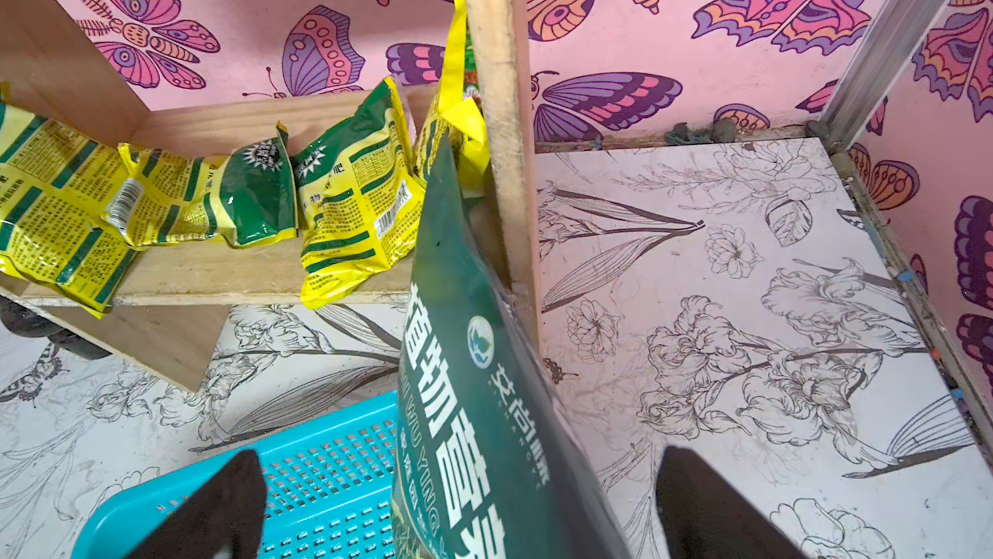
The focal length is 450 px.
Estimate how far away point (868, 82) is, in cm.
52.1
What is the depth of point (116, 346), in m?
0.415
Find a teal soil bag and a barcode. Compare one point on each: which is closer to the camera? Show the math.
Teal soil bag: at (513, 552), depth ≈ 14.9 cm
Barcode: at (384, 224), depth ≈ 28.0 cm
Compare the depths: 14.9 < 28.0
Answer: teal soil bag
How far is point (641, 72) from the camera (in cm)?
56.7
